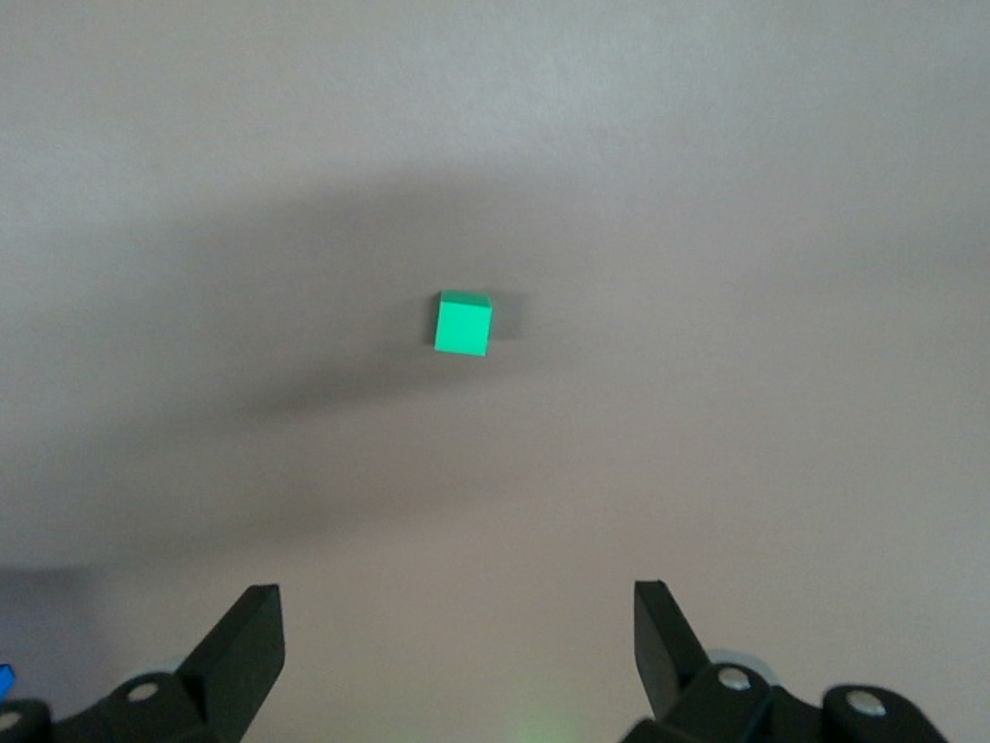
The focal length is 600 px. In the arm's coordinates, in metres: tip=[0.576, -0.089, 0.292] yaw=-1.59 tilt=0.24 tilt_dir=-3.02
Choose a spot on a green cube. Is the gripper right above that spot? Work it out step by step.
Green cube: at (466, 313)
Going straight down, the gripper lands at: (465, 322)
Offset right in the picture ≈ 0.001 m
Offset up in the picture ≈ 0.006 m
Picture right, in the arm's axes = (cos(yaw), sin(yaw)) = (cos(-1.59), sin(-1.59)) = (-0.019, -1.000)
Picture up, in the arm's axes = (-sin(yaw), cos(yaw)) = (1.000, -0.019)
Move = offset right × picture right + offset up × picture up = 0.001 × (-0.019, -1.000) + 0.006 × (1.000, -0.019) = (0.006, -0.001) m
Goal = tip + move = (0.576, -0.089) + (0.006, -0.001) = (0.582, -0.090) m
Length of the move = √(0.006² + (-0.001)²) = 0.006 m
Lined up (within 0.02 m)? 0.006 < 0.02, so yes
